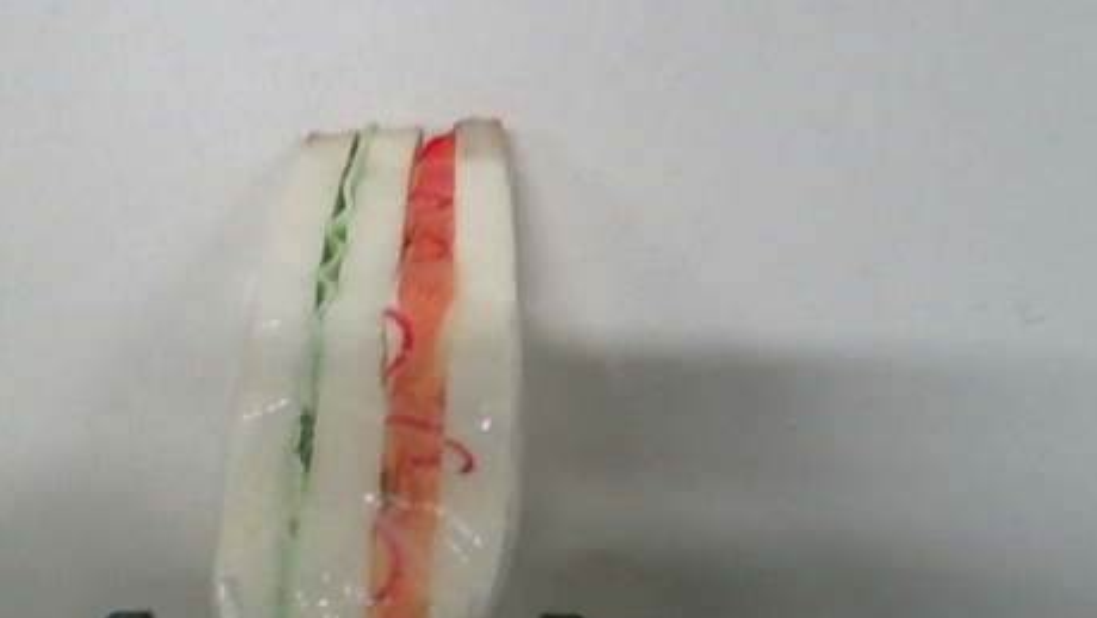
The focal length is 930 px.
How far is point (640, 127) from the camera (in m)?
0.214
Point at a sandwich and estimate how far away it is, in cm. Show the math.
Pixel: (375, 483)
Endpoints: (222, 497), (513, 534)
Span in the image = √((513 - 222)² + (534 - 497)²) = 293 px
Physical span ≈ 5.0 cm
Depth = focal length · physical span / span in the image = 930 · 5.0 / 293 = 15.9 cm
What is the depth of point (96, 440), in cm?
23.3
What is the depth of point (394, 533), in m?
0.152
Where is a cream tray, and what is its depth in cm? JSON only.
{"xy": [797, 125], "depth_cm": 21.2}
